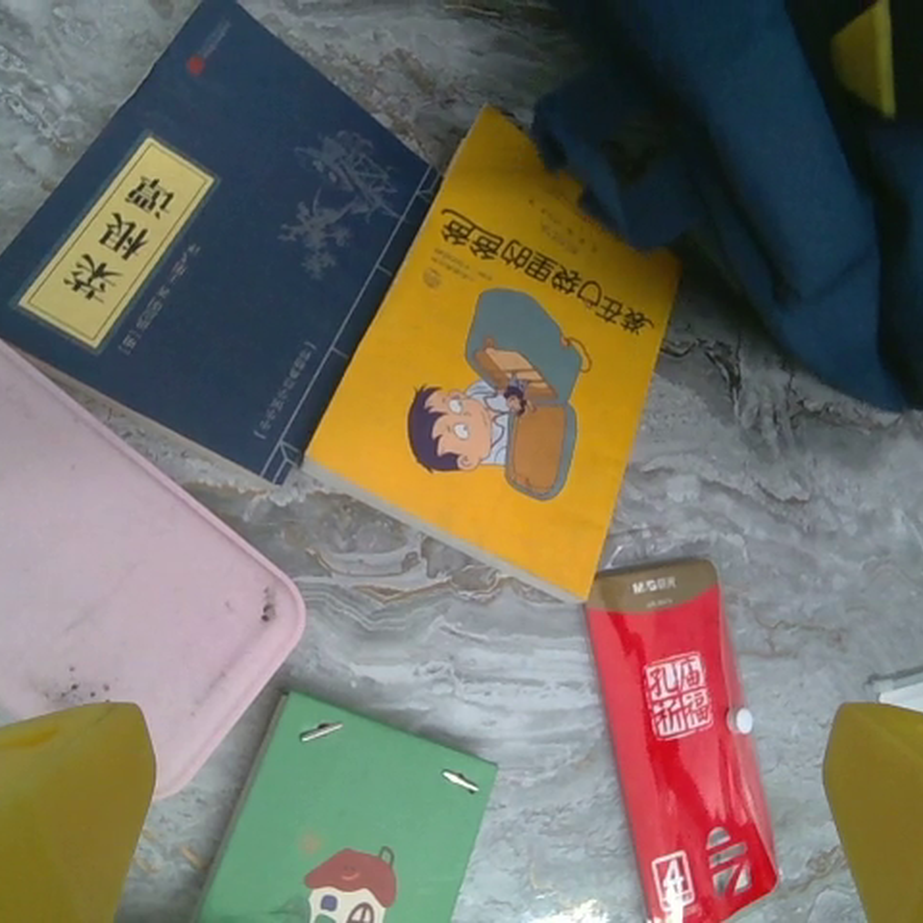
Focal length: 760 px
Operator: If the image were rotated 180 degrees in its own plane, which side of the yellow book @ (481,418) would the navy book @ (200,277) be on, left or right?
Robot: right
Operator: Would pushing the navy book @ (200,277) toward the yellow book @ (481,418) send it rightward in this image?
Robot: yes
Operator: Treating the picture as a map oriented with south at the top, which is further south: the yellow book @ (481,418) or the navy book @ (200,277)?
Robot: the navy book
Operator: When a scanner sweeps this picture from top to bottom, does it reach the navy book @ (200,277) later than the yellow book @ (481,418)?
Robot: no
